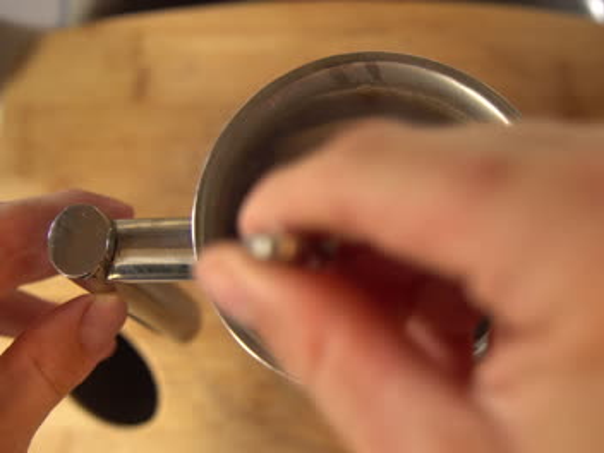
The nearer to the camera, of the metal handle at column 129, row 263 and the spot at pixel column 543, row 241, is the spot at pixel column 543, row 241.
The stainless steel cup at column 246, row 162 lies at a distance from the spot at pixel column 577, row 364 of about 12 centimetres.
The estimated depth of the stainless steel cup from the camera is 28 centimetres.
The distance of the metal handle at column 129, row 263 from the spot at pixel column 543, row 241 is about 13 centimetres.
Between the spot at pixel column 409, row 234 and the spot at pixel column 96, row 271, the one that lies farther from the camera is the spot at pixel column 96, row 271.
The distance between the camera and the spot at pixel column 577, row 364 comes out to 20 centimetres.
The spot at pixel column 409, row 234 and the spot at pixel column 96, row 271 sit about 11 centimetres from each other.
